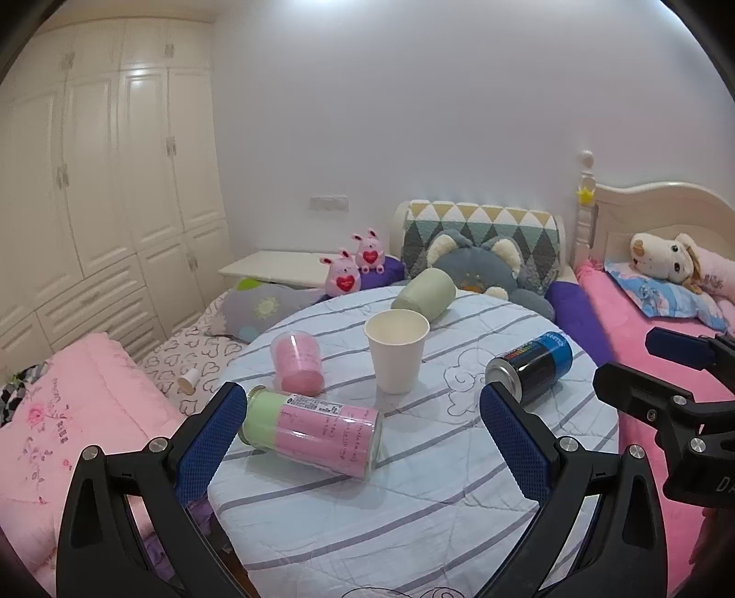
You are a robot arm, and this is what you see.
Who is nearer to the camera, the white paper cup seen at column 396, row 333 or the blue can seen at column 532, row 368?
The blue can.
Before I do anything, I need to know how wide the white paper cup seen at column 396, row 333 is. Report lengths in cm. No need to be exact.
Something like 6 cm.
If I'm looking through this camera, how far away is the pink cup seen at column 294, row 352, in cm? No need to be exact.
The depth is 33 cm.
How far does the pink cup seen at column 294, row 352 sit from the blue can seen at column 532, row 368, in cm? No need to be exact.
Somewhere around 28 cm.
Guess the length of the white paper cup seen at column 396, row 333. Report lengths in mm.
I'd say 100 mm.
